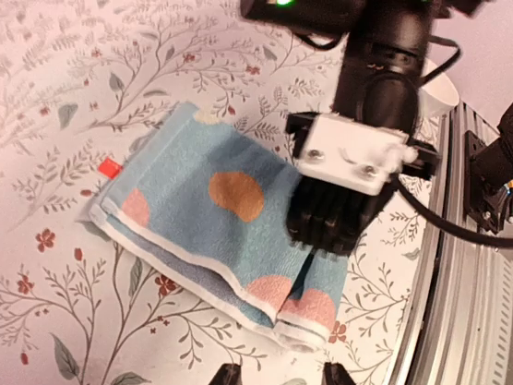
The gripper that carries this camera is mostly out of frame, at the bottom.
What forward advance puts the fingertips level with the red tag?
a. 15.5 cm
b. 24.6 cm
a.
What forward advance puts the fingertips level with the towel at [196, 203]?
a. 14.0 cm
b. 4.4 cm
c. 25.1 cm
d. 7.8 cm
a.
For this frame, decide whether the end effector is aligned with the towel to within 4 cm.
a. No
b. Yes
a.
